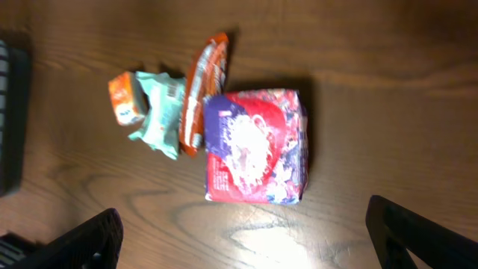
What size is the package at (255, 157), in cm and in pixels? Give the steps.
Physical size ≈ 12.9 cm
Opposite edges: (254, 91), (257, 202)
Apparent size = √((257 - 254)² + (202 - 91)²) = 111 px
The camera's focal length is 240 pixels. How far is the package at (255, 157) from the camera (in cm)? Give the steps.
Depth = focal length · physical size / apparent size = 240 · 12.9 / 111 = 27.9 cm
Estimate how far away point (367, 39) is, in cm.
28.2
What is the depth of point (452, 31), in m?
0.25
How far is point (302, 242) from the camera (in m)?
0.32
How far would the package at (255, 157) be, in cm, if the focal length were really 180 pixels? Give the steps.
Depth = focal length · physical size / apparent size = 180 · 12.9 / 111 = 20.9 cm
